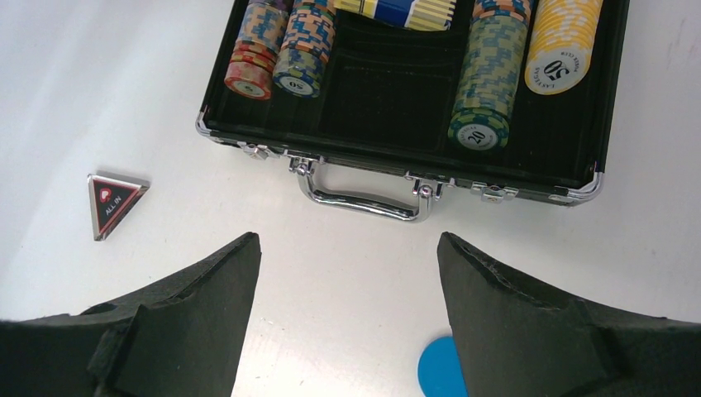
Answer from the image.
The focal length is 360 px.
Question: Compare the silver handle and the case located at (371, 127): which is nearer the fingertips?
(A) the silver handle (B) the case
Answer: A

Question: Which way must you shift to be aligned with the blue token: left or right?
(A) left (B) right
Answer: B

